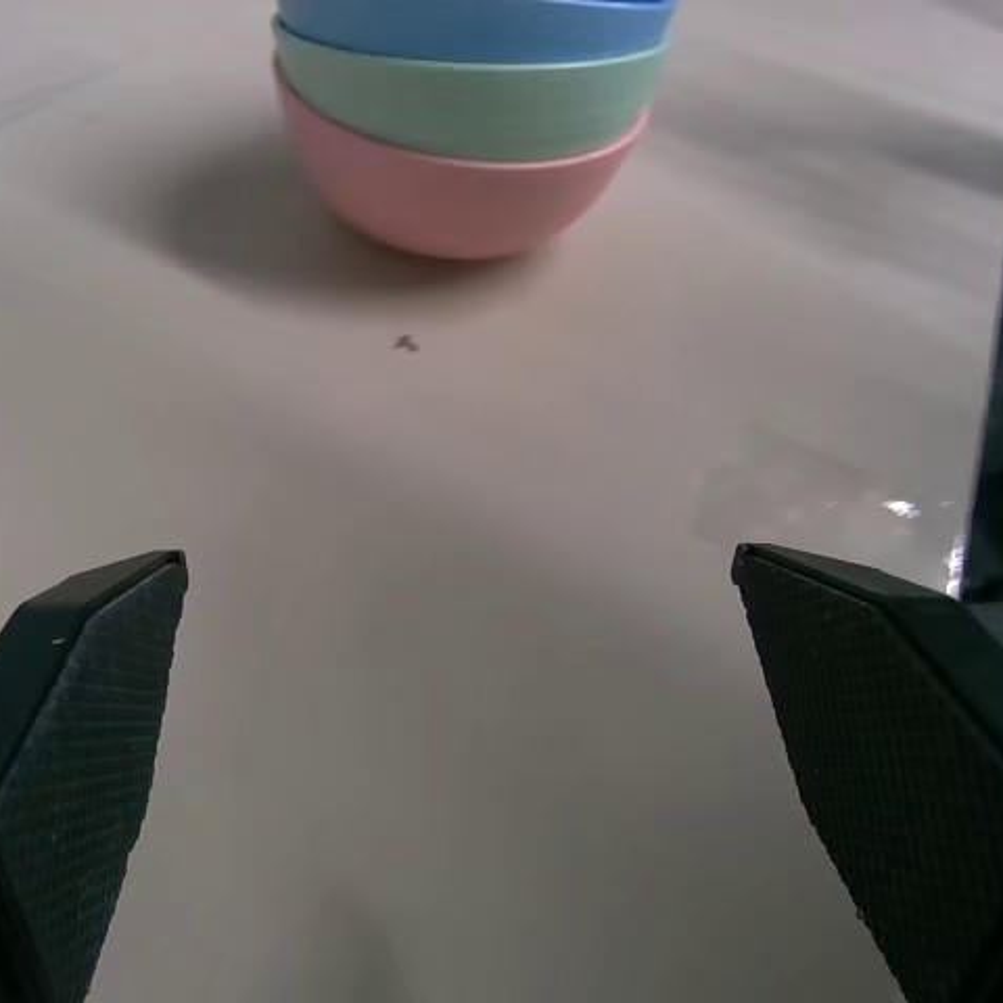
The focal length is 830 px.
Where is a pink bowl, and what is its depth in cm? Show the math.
Pixel: (473, 210)
Endpoints: (303, 159), (602, 192)
Size in the image = √((602 − 303)² + (192 − 159)²) = 301 px
Physical size ≈ 10.2 cm
Depth = focal length × physical size ÷ size in the image = 830 × 10.2 ÷ 301 = 28.1 cm
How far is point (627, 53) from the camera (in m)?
0.236
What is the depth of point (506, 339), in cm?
28.3
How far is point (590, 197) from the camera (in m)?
0.280
